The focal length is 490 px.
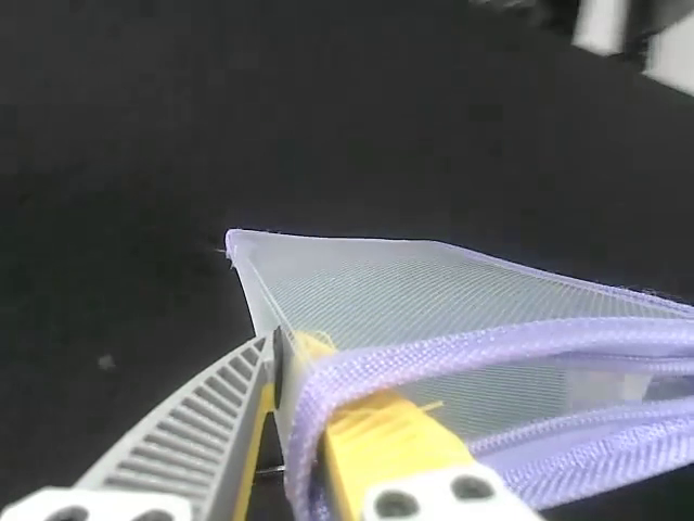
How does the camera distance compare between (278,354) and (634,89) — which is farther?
(634,89)

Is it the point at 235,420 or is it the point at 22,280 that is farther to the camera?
the point at 22,280

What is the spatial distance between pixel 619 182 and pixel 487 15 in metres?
0.163

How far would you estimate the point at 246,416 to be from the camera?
0.322 feet

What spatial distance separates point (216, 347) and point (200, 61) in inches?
7.52

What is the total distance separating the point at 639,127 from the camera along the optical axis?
39.0 cm

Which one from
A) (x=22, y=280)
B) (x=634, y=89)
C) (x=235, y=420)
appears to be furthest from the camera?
(x=634, y=89)

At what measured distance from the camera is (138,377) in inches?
11.93

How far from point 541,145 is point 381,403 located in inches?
13.00

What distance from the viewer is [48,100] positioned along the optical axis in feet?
1.029

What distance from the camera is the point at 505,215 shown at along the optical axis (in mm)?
361

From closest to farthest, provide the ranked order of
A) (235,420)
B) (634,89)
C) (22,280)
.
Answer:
1. (235,420)
2. (22,280)
3. (634,89)

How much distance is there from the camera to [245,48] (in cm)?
34.1

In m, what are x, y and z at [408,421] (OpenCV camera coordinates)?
(0.014, 0.031, 0.092)

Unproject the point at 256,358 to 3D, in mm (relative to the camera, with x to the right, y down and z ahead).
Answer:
(-18, 25, 116)

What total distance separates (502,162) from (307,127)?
0.480 feet

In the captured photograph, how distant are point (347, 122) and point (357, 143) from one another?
0.055 feet

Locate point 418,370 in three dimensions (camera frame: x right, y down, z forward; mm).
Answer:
(17, 24, 102)

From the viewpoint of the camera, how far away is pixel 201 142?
0.328 meters

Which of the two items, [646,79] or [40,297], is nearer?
[40,297]

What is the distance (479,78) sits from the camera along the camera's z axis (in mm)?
371

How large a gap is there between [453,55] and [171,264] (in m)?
0.252

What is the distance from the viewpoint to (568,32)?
39.3 centimetres
